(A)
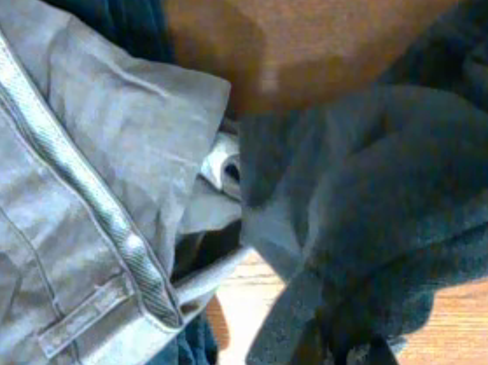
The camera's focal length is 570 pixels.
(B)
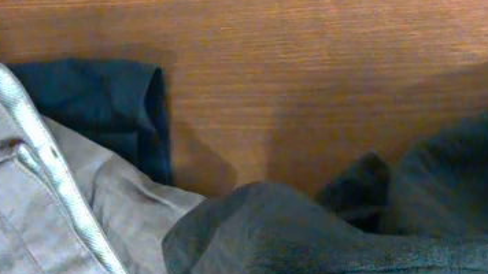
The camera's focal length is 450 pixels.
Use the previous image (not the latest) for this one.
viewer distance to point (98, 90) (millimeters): 266
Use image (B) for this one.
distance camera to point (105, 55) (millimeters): 363
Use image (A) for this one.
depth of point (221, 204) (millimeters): 283
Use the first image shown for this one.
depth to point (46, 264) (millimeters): 279
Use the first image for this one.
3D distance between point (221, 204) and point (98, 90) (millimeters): 77
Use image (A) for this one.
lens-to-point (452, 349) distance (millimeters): 284
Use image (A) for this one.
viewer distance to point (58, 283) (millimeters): 274
